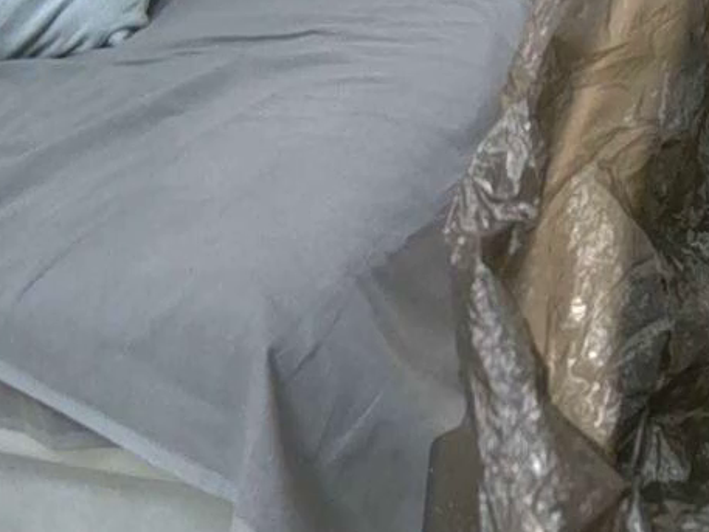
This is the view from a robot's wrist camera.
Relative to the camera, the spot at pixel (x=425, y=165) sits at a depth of 0.591 metres.
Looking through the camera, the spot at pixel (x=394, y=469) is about 0.504 metres away.
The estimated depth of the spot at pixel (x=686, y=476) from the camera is 0.115 metres.
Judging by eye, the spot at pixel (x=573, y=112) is 0.120 metres from the camera.
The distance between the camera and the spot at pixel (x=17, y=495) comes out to 0.720 metres.
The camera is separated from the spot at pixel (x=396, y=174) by 0.577 metres.
